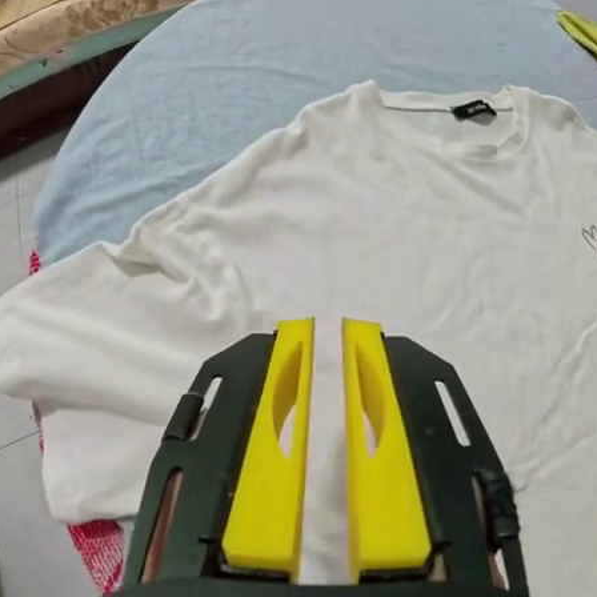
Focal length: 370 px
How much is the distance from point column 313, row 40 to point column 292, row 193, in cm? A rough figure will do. It comes to 31 cm.
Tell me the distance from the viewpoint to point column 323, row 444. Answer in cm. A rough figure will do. That's 28 cm.
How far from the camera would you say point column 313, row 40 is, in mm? The depth is 495 mm.
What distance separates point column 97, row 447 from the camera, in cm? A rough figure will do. It's 27 cm away.
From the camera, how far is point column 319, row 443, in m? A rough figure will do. Roughly 0.29 m from the viewpoint.
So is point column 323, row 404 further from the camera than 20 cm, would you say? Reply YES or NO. YES
